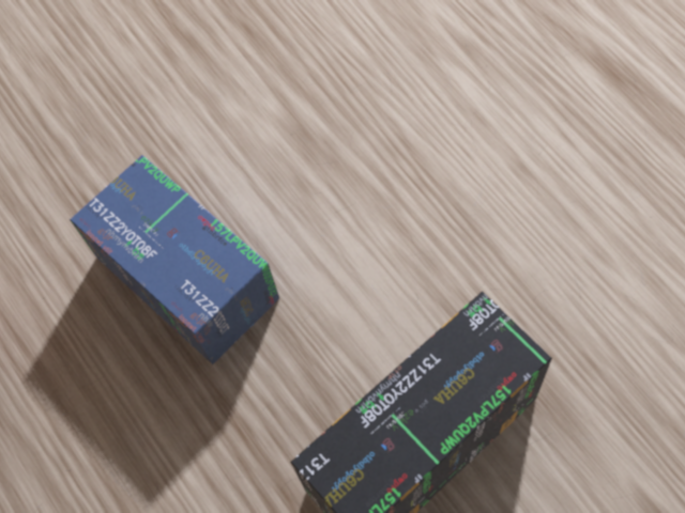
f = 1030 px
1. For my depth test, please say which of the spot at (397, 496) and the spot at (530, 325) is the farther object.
The spot at (530, 325)
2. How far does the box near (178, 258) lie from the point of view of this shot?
70.2 centimetres
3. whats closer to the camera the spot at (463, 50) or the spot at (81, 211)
The spot at (81, 211)
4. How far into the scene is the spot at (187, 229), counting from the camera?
71.1 centimetres
